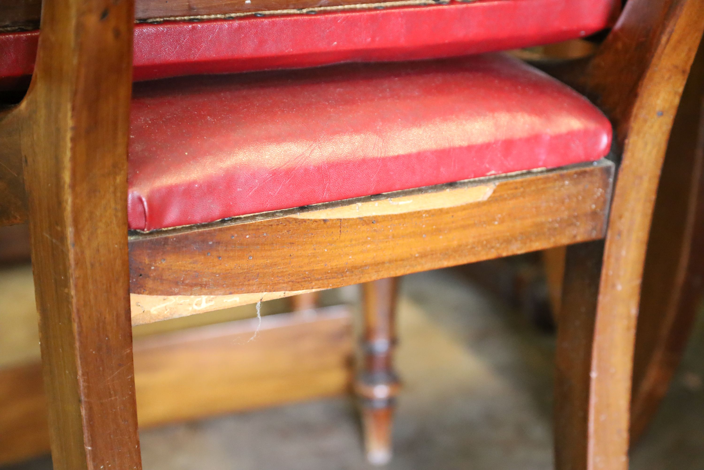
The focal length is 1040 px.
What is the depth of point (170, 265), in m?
0.73
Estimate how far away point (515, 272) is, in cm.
184.9
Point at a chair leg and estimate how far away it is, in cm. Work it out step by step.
Position in the image: (377, 368)
Edge pixels: (376, 464), (380, 279)
Span in pixels = sqrt((380 - 376)**2 + (464 - 279)**2) = 185 px
Physical span ~ 24.2 cm
Depth = focal length * physical span / span in pixels = 1040 * 24.2 / 185 = 136.0 cm
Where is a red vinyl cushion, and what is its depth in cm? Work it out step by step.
Position in the image: (346, 135)
Edge pixels: (132, 156), (596, 111)
Span in pixels = sqrt((596 - 132)**2 + (156 - 111)**2) = 466 px
Physical span ~ 35.2 cm
Depth = focal length * physical span / span in pixels = 1040 * 35.2 / 466 = 78.6 cm
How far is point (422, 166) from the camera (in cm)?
78.7
